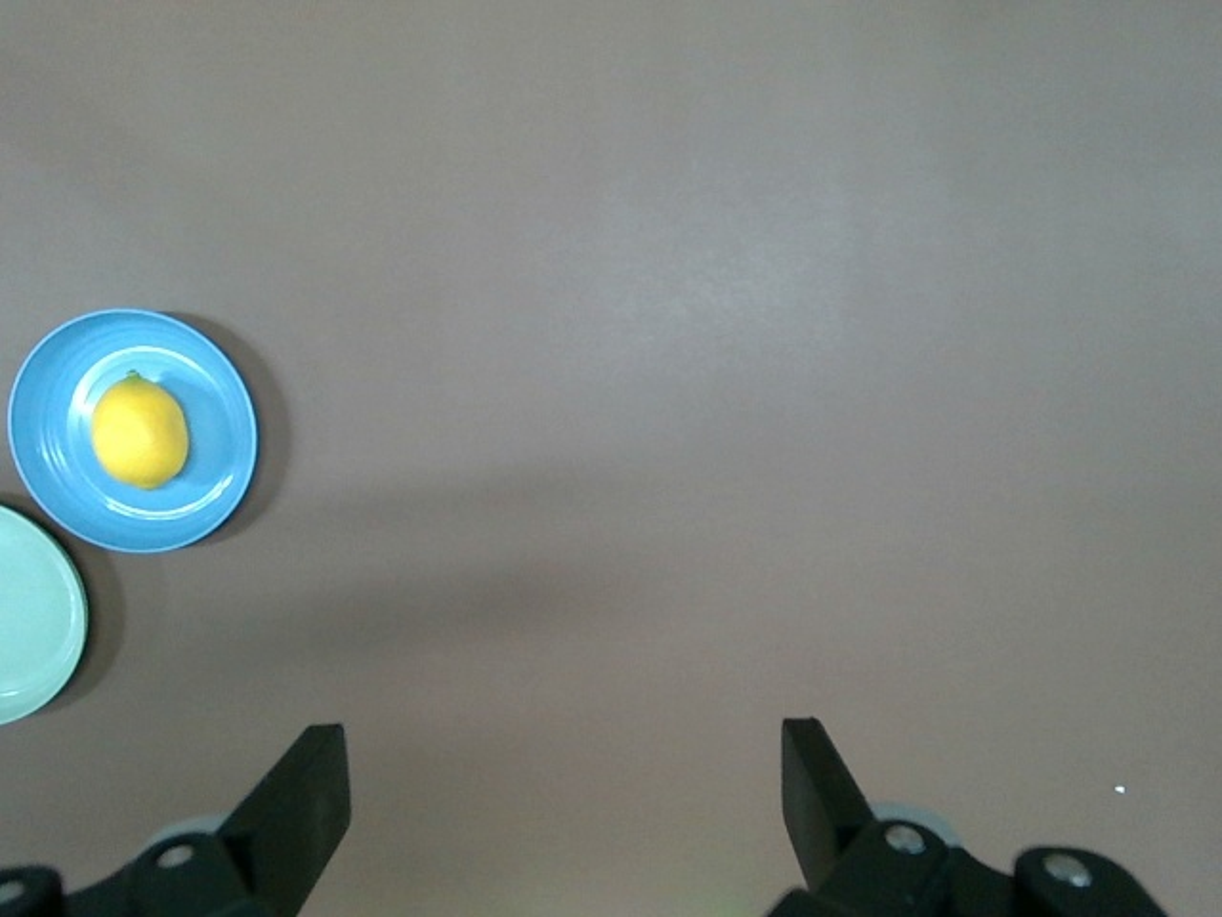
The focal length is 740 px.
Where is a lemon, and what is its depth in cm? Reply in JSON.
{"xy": [140, 432], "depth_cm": 55.5}
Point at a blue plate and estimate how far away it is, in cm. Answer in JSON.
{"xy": [216, 493], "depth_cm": 60.7}
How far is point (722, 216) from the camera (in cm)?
59.7
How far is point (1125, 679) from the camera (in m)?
0.65
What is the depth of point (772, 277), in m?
0.60
